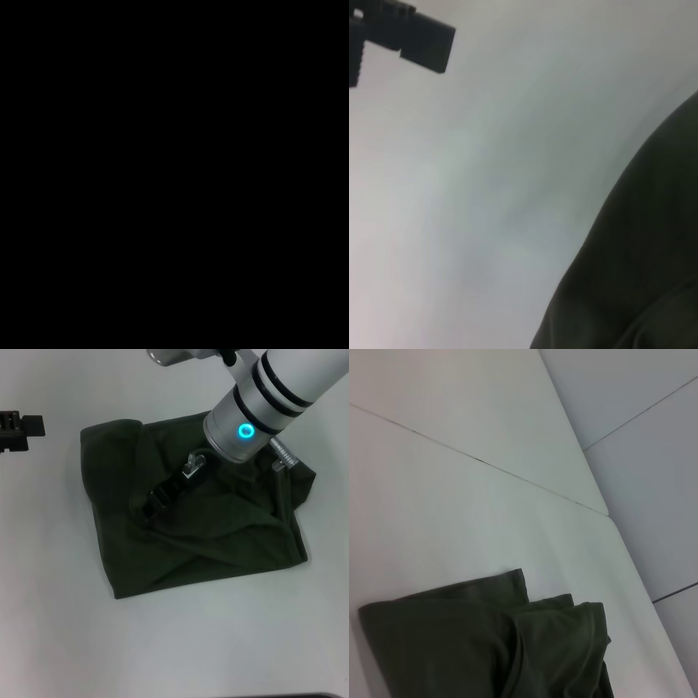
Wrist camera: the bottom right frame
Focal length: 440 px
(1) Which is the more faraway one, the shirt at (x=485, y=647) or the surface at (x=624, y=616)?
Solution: The surface at (x=624, y=616)
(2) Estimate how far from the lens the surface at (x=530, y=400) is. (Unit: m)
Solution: 0.872m
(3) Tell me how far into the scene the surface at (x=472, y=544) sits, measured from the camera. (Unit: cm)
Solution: 45.6cm
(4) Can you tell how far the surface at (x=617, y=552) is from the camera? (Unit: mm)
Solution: 864mm
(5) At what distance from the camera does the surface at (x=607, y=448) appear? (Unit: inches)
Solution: 39.1in
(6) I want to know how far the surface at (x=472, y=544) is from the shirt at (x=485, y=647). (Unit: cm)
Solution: 12.5cm
